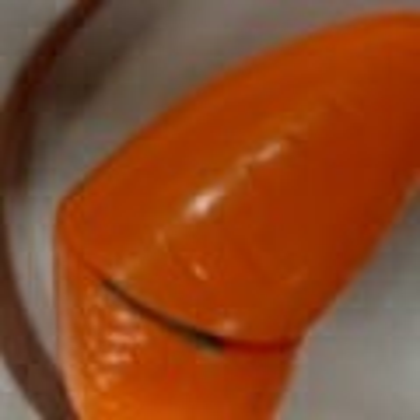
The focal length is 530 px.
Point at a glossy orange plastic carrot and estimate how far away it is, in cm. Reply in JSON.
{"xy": [194, 267], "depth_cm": 5.4}
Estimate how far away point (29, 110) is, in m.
0.083
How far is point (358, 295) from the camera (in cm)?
9.8
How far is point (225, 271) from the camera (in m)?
0.054
